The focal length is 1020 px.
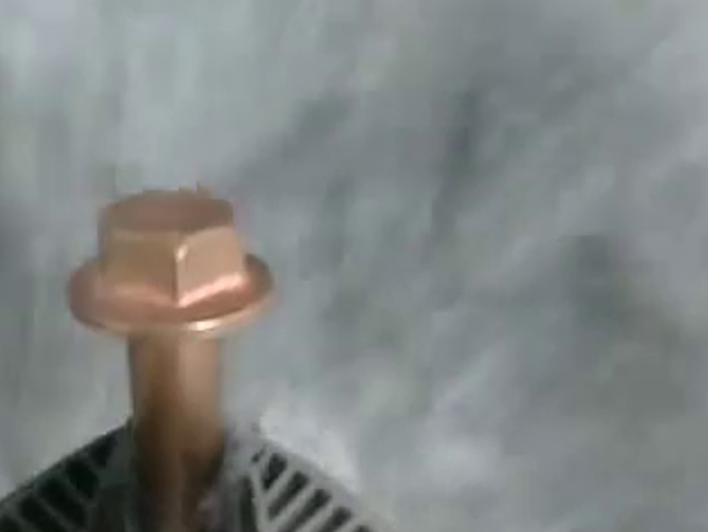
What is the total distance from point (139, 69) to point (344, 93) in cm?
3.0

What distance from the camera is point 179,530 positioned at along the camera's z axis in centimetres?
11.8

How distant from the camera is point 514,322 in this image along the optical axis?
16.1 centimetres

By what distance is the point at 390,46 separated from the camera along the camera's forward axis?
0.153 meters

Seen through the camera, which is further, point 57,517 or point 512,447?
point 512,447

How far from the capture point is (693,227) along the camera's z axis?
0.534 feet

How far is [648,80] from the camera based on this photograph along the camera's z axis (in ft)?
0.521

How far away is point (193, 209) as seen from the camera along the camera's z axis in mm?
107

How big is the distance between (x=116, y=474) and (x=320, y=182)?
0.057m

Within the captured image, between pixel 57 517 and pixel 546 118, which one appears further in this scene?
pixel 546 118

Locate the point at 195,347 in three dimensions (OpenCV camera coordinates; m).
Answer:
(-0.017, 0.009, 0.110)

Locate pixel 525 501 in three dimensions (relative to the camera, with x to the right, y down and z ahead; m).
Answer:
(0.027, 0.037, 0.165)

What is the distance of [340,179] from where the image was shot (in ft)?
0.506

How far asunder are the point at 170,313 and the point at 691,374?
0.310 ft

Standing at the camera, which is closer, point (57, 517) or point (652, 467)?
point (57, 517)

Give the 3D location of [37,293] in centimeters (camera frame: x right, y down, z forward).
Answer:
(-4.8, 0.4, 15.0)

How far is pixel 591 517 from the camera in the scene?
16.6 cm

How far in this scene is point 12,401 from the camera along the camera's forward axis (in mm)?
151

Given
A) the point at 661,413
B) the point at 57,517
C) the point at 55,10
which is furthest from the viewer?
the point at 661,413

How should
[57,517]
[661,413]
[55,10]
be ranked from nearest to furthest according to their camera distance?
[57,517], [55,10], [661,413]

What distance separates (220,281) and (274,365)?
5.3cm

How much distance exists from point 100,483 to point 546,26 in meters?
0.092
